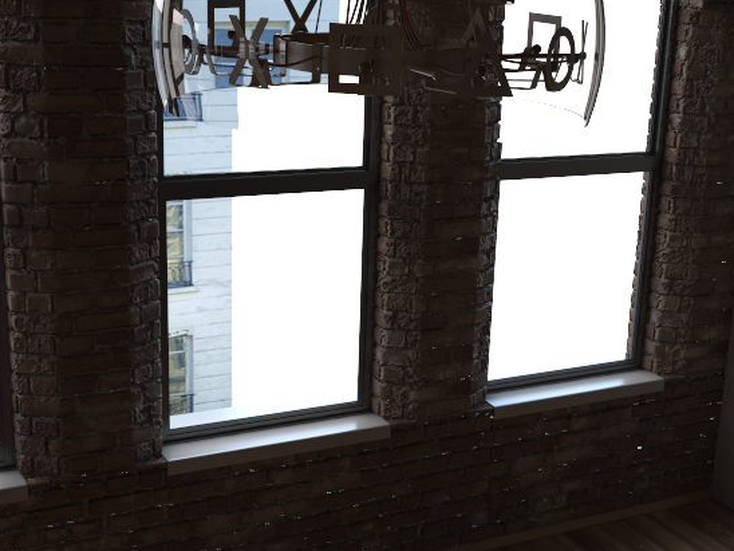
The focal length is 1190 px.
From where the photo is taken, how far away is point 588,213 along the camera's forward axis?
17.5ft

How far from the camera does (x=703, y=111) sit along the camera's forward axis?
209 inches

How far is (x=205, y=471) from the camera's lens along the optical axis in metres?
4.63

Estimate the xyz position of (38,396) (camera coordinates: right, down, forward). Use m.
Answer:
(-1.18, 0.43, 4.30)

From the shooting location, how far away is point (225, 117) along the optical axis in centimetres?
188

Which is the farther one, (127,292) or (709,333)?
(709,333)

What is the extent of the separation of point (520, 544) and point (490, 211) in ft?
5.17

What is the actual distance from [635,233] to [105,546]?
8.97 ft

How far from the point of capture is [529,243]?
5.24m

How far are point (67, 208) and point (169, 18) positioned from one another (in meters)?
2.31

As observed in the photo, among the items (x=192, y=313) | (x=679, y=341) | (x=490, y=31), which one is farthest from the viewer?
(x=679, y=341)

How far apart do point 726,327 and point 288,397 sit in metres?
2.22

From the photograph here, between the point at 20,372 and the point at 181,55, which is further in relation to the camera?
the point at 20,372

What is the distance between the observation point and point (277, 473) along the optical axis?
4.77m

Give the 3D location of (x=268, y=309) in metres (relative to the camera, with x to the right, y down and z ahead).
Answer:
(-0.39, 0.13, 4.76)

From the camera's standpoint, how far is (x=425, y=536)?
5196mm

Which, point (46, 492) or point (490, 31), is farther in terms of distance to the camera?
point (46, 492)

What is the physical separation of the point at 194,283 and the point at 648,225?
7.22ft

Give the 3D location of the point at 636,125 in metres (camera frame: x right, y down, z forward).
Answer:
(1.23, -0.68, 5.37)

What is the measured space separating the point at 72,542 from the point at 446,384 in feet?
5.35

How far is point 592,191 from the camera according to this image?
532cm

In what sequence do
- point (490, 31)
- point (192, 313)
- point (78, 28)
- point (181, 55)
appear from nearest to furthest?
1. point (490, 31)
2. point (181, 55)
3. point (78, 28)
4. point (192, 313)

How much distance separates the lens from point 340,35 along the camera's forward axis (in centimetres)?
176
